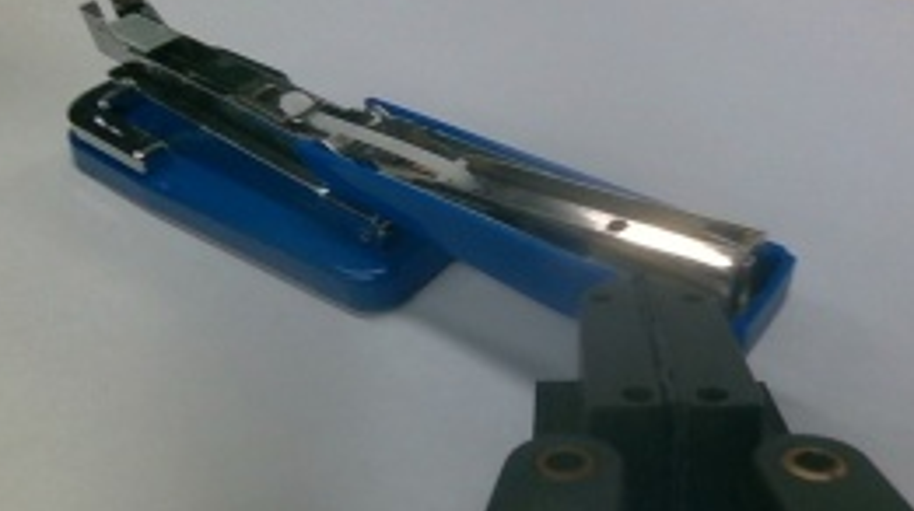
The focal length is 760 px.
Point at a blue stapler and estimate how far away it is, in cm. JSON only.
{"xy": [355, 197], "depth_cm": 17.6}
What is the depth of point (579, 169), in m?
0.220
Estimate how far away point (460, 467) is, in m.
0.150
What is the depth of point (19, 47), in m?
0.284
